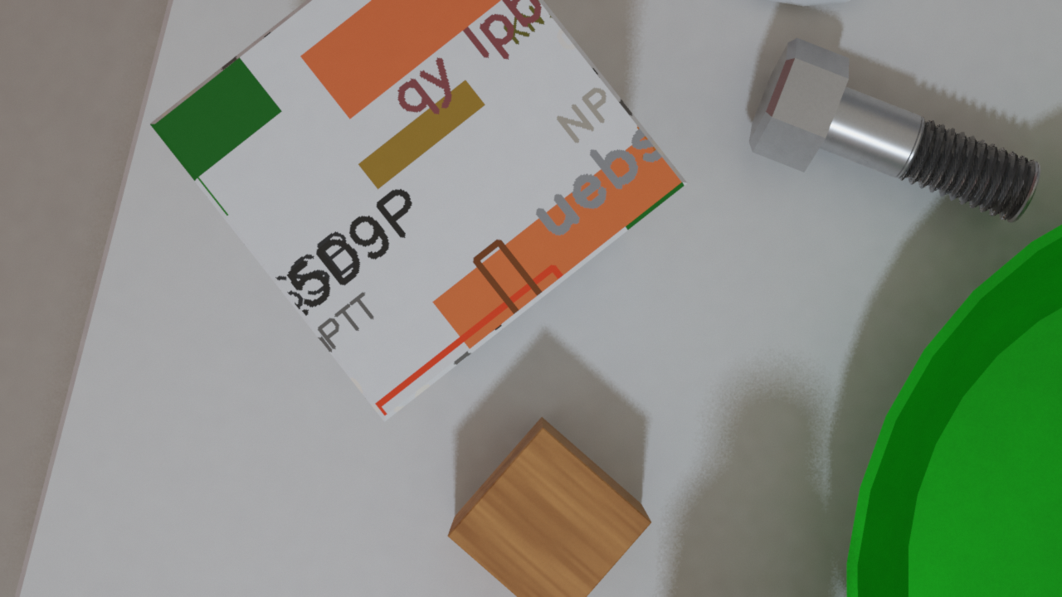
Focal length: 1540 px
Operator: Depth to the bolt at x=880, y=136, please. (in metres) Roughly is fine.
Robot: 0.44 m.
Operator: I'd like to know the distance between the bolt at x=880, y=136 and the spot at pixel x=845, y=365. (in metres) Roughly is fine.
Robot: 0.07 m.
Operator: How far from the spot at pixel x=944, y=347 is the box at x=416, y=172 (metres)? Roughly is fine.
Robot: 0.21 m.
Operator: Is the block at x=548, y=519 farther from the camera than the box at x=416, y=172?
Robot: Yes.
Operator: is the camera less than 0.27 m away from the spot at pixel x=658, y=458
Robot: No.
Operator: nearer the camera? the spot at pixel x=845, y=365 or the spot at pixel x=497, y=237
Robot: The spot at pixel x=497, y=237.
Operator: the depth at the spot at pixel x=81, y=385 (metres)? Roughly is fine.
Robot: 0.47 m.
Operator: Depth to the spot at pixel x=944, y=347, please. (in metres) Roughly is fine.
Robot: 0.42 m.
